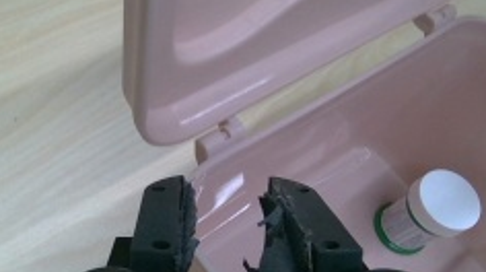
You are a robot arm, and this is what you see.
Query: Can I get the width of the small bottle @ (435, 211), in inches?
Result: 1.4 in
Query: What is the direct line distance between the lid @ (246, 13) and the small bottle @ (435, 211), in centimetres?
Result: 18.1 cm
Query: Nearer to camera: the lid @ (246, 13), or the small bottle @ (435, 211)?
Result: the lid
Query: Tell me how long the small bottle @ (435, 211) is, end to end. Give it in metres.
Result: 0.063 m
